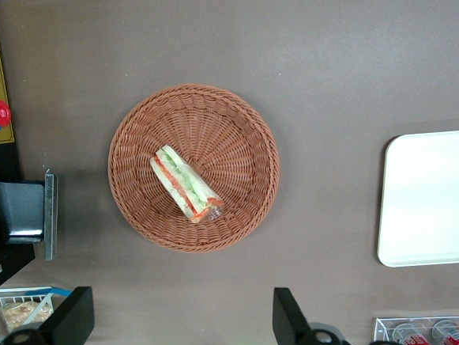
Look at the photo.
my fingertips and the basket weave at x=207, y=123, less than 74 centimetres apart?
yep
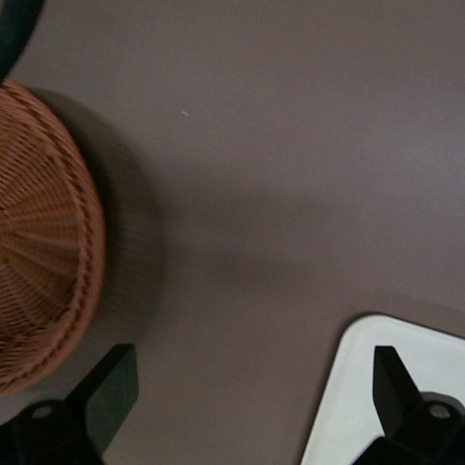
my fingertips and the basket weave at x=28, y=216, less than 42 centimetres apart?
yep
